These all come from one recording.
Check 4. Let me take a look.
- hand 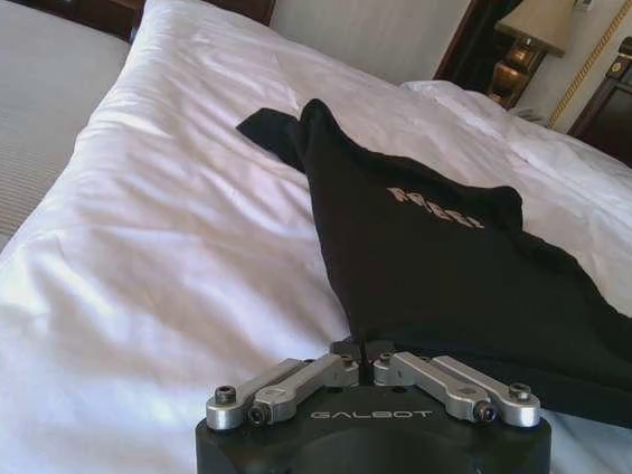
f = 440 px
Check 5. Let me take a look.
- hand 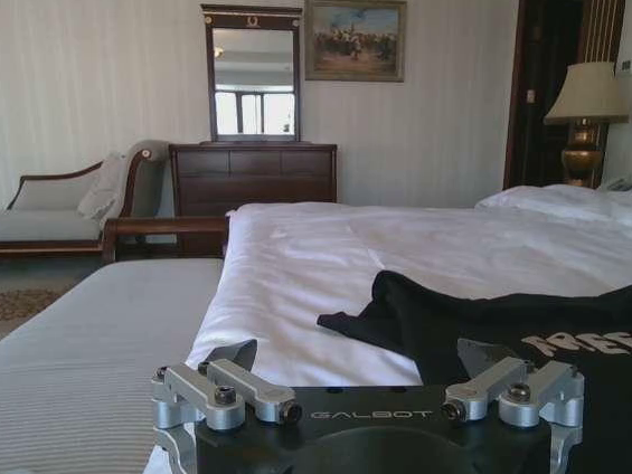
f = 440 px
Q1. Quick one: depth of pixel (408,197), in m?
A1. Close to 3.8 meters.

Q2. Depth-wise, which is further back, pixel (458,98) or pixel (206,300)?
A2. Pixel (458,98) lies farther out.

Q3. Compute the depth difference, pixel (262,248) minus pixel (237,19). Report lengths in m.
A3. I'd say -2.3 meters.

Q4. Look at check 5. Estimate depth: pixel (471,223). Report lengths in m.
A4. 1.3 meters from the camera.

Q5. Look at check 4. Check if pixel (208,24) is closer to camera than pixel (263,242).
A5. No.

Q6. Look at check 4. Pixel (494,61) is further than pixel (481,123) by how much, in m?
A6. Pixel (494,61) is farther by 2.0 meters.

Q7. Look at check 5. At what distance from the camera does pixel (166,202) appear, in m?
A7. Estimated at 3.4 meters.

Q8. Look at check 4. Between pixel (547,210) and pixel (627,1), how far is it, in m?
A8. About 2.1 meters, straight-line.

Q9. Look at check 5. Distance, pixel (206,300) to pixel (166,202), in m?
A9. About 2.4 meters apart.

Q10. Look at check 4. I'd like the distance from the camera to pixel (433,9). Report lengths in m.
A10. About 3.6 meters from the camera.

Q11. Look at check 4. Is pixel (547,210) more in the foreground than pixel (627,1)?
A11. Yes.

